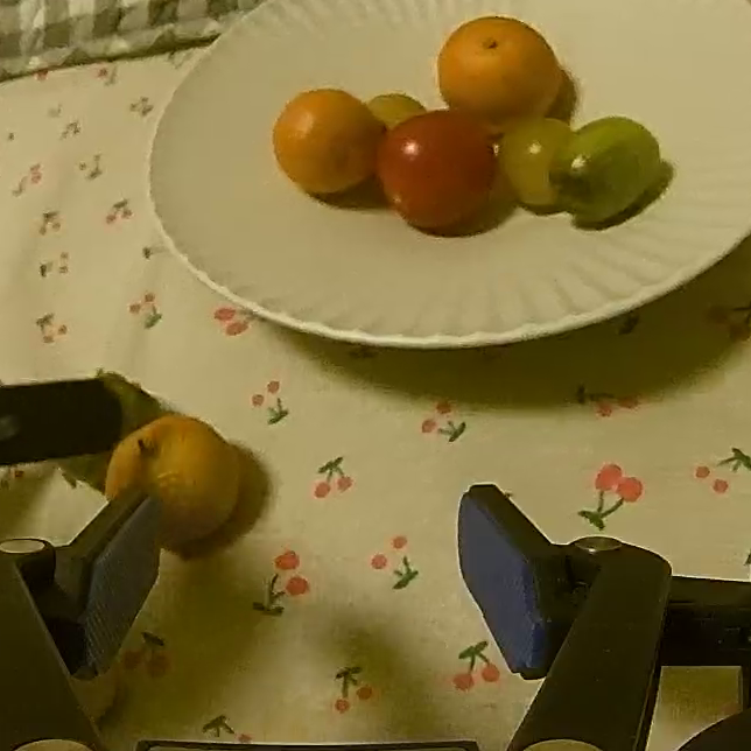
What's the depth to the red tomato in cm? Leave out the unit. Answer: 26.2
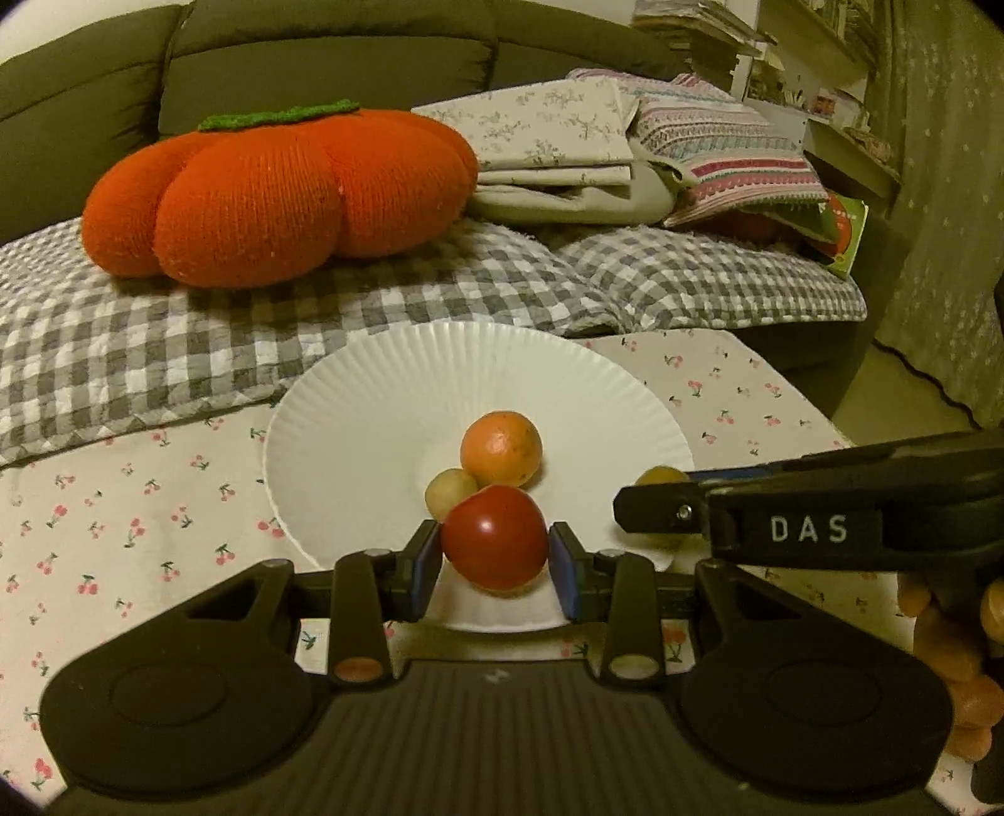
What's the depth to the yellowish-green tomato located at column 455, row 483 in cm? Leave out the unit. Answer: 21.4
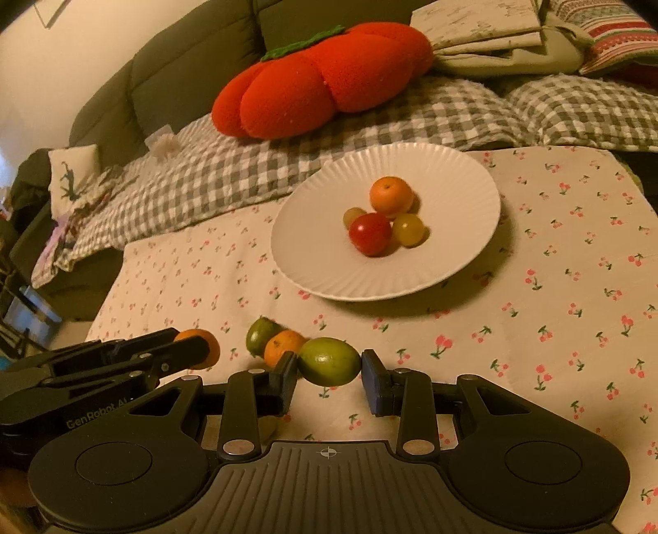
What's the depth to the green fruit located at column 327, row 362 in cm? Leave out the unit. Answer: 13.1
